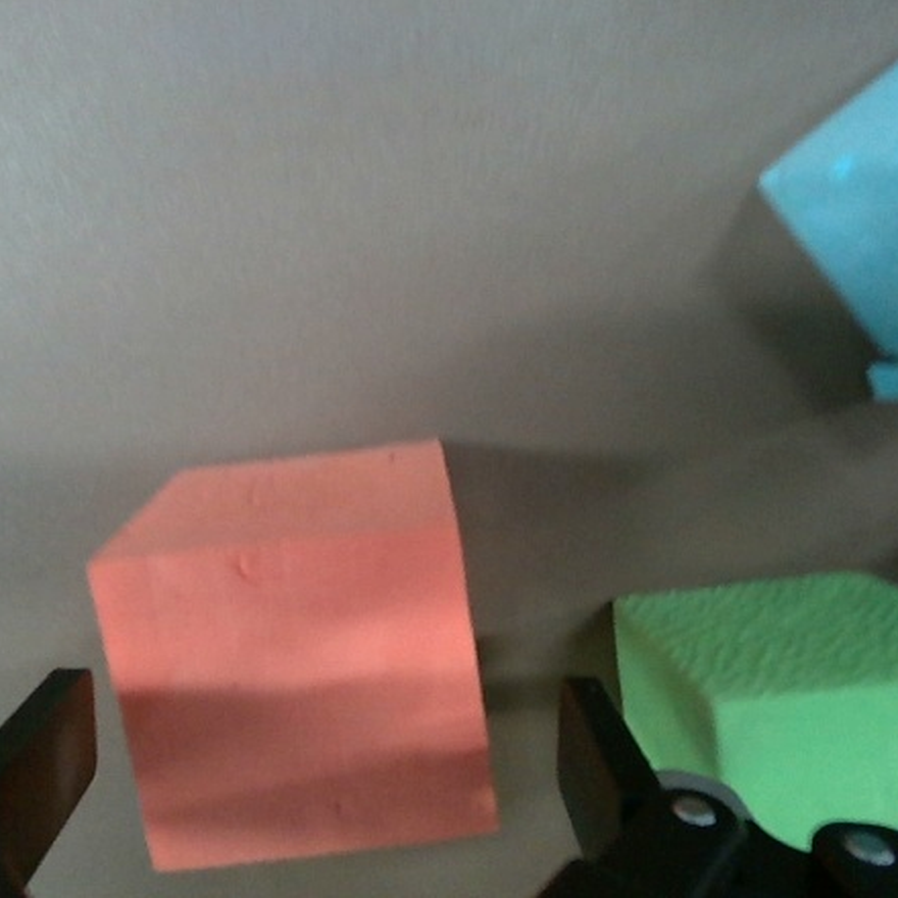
Suppose the frame were flipped horizontally; would the pink block seen at (x=282, y=601) then be leftward of the green block seen at (x=835, y=694)? -> no
If the pink block seen at (x=282, y=601) were pushed a little toward the left edge of the frame, would it get farther from the centre? -> yes
